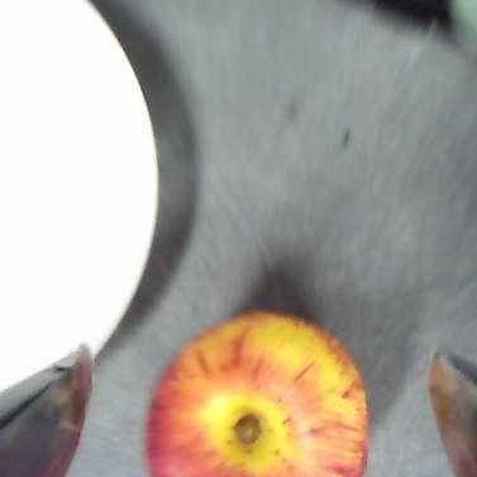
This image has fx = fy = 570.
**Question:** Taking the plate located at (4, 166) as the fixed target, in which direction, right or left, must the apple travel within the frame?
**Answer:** Left.

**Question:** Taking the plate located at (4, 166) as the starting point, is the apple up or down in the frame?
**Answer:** Down.

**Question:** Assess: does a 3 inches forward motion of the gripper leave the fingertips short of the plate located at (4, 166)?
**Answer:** Yes.

